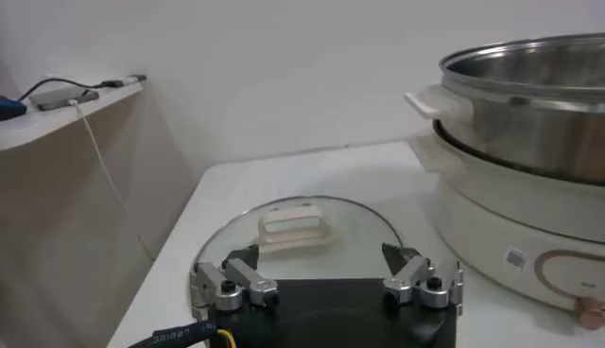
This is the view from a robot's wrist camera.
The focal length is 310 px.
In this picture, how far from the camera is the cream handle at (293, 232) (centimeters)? Somewhere near 41 cm.
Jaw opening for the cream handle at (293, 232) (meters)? roughly 0.05 m
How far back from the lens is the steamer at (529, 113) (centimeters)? Close to 24 cm.
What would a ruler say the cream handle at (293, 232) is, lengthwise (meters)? That's around 0.09 m.
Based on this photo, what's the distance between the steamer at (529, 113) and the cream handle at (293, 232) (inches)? About 11 in, straight-line.
